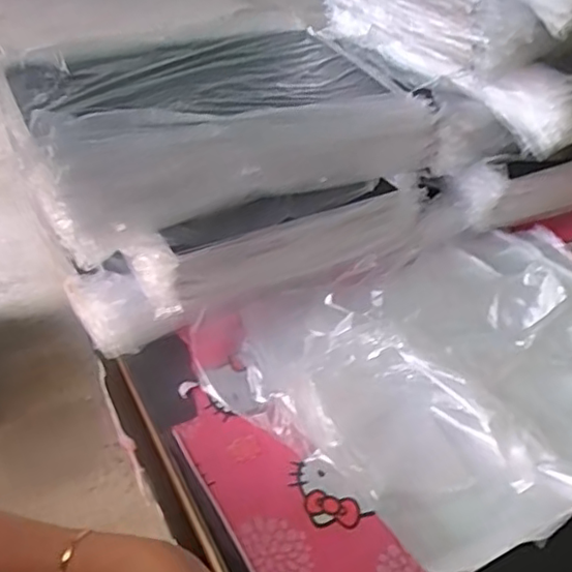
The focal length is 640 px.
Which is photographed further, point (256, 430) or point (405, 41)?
point (405, 41)

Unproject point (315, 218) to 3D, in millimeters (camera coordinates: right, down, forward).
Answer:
(30, -68, 635)

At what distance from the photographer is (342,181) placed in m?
0.673

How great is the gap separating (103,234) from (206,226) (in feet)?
0.307

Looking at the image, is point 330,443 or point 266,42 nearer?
point 330,443

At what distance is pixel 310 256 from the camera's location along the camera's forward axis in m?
0.659

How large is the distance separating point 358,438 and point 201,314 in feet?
0.656

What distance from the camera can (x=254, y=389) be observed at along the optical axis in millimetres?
613

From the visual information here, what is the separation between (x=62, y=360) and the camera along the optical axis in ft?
6.415

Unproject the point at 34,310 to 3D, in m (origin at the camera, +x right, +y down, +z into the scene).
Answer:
(-0.827, 0.080, 2.160)

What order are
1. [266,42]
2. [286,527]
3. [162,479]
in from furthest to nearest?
[266,42] → [162,479] → [286,527]

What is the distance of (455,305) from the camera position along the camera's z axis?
25.98 inches

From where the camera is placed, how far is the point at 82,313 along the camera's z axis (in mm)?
627

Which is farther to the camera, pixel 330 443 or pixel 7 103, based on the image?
pixel 7 103

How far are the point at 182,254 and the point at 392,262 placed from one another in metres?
0.267

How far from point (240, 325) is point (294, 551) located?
0.814 ft

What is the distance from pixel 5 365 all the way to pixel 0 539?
168.8cm

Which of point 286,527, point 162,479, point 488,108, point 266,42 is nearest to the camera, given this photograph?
point 286,527

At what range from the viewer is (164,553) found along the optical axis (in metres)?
0.345

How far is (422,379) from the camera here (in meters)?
0.574

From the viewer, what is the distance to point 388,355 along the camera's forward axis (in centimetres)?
58.5

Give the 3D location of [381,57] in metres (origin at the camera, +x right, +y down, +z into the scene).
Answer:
(0.129, -0.309, 0.842)

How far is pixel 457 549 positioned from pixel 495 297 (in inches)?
10.51
